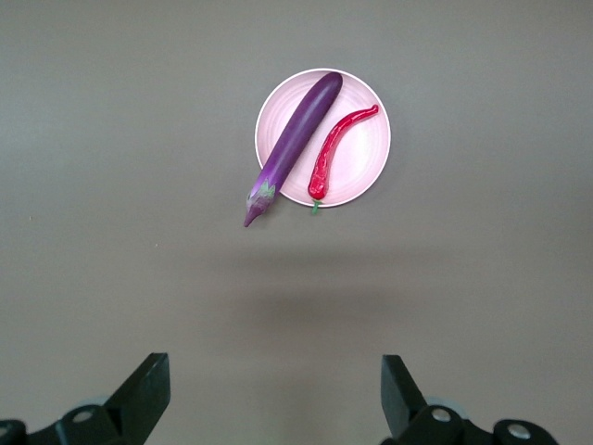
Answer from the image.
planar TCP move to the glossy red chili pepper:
3.9 centimeters to the right and 10.3 centimeters up
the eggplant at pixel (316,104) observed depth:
49.7 centimeters
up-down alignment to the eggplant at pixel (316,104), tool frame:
20.2 centimeters up
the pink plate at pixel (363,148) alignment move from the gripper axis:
10.4 centimeters to the right and 14.4 centimeters up
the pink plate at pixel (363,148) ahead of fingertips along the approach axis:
37.8 centimeters
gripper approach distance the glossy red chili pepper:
36.4 centimeters
